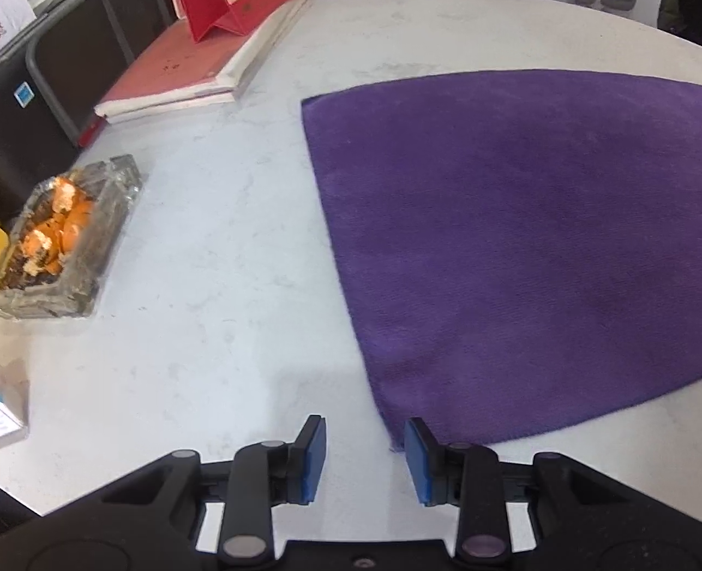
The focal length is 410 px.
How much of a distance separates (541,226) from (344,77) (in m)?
0.23

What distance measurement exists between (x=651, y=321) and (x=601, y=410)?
6.8 centimetres

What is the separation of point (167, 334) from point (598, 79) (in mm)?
443

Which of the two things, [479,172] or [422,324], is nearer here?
[422,324]

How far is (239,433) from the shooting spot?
20.0 centimetres

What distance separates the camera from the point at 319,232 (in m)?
0.26

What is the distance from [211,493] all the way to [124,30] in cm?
53.5

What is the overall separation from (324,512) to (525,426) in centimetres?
10.8

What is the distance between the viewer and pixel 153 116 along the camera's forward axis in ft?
1.26

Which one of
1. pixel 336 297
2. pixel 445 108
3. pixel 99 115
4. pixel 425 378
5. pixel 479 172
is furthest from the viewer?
pixel 99 115

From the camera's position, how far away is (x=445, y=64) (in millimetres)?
344

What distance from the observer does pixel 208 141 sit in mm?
333

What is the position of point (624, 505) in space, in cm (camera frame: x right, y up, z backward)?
(5.5, -4.2, -5.8)

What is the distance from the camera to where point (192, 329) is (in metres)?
0.24

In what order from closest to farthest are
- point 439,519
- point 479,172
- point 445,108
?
point 439,519 → point 479,172 → point 445,108

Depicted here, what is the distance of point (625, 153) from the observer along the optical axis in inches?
10.26

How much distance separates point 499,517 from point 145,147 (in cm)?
41.4

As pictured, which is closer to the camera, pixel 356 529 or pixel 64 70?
pixel 356 529

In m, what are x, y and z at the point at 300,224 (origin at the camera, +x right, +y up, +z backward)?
(-0.033, 0.040, -0.264)

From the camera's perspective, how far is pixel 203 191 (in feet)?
0.98

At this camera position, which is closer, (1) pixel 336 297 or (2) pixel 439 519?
(2) pixel 439 519

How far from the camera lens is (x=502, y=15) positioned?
403 millimetres

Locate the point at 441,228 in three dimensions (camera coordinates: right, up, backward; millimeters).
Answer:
(55, 36, -244)
